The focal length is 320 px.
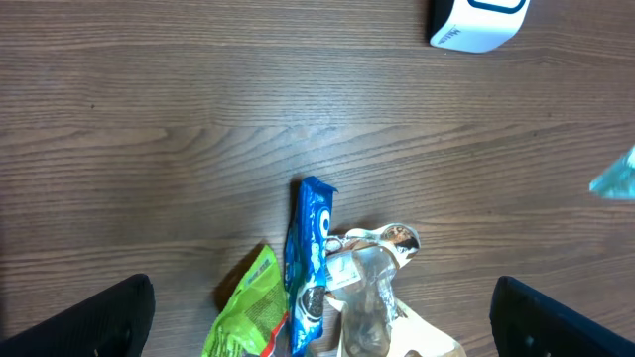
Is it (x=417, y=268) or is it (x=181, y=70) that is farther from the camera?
(x=417, y=268)

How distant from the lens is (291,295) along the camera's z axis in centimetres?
35.0

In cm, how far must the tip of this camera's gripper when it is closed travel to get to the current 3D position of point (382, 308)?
26.5

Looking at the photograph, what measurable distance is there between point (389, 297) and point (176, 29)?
0.361 meters

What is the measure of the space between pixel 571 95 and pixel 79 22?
2.011ft

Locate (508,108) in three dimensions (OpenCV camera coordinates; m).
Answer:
(0.254, -0.095, 0.429)

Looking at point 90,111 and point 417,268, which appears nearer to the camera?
point 90,111

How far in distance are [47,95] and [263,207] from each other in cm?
24.5

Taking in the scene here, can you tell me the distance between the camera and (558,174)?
45.2cm

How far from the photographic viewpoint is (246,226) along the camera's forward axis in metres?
0.368

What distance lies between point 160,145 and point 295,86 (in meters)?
0.161

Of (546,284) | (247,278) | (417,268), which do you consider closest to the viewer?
(247,278)

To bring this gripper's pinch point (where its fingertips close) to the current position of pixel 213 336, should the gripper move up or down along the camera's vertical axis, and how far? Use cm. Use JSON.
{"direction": "down", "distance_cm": 11.0}

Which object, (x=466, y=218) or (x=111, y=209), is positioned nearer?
(x=111, y=209)

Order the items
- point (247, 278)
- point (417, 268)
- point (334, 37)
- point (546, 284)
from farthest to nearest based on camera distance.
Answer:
1. point (546, 284)
2. point (417, 268)
3. point (334, 37)
4. point (247, 278)

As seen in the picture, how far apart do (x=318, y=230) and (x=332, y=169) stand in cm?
8.3

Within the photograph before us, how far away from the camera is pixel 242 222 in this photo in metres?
0.367

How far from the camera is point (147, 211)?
1.135ft

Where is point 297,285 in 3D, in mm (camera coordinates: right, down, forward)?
(-23, 112, 343)

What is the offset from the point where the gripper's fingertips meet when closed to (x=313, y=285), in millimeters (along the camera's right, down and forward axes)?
(-5, 75, 236)

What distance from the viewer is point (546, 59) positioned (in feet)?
1.433

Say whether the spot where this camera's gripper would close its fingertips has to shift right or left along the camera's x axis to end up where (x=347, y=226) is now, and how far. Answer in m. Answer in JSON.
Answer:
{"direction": "right", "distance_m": 0.036}

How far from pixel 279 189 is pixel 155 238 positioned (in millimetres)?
144

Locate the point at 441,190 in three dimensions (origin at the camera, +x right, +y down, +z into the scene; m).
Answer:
(0.158, 0.015, 0.416)

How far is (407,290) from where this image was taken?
0.414 metres

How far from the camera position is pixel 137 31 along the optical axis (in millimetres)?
334

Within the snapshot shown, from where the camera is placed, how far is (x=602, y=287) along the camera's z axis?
1.577 ft
